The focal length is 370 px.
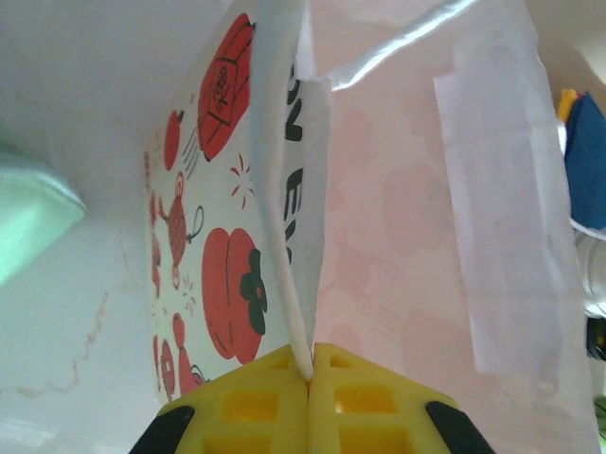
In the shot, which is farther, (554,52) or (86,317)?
(554,52)

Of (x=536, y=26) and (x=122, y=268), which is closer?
(x=122, y=268)

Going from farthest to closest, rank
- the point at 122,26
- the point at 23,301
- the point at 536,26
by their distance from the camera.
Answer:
the point at 536,26, the point at 122,26, the point at 23,301

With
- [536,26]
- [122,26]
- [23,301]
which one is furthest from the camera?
[536,26]

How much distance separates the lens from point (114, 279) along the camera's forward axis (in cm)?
32.3

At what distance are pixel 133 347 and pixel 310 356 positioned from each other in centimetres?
29.7

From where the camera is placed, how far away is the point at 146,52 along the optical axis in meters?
0.345

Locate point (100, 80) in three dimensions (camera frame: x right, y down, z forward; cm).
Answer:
(-18.0, -13.0, 32.8)

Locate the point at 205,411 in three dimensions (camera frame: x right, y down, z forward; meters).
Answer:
(-0.016, 0.031, 0.062)

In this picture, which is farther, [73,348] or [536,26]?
[536,26]

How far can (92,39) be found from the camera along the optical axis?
1.075 feet

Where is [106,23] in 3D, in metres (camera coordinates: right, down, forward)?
(-0.178, -0.184, 0.333)

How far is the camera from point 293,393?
0.223 feet

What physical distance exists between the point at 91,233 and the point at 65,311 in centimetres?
6.8

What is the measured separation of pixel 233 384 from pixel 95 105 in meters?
0.335

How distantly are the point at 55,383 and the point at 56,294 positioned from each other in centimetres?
7.2

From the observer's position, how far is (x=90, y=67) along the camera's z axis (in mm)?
326

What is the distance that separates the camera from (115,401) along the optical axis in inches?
12.49

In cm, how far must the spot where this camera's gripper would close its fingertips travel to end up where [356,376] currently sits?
2.3

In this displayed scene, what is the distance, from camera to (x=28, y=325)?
0.298m

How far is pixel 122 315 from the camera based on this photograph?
0.324 meters

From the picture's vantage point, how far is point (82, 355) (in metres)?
0.311

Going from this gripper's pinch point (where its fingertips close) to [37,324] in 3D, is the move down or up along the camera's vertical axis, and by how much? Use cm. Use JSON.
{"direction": "down", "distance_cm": 4.5}

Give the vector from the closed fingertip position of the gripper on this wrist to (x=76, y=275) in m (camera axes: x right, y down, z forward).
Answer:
(-0.194, 0.007, 0.219)

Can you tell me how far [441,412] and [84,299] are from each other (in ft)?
1.081

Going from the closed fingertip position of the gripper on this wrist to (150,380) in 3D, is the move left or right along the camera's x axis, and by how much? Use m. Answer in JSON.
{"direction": "left", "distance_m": 0.138}

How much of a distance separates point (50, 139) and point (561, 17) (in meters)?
0.579
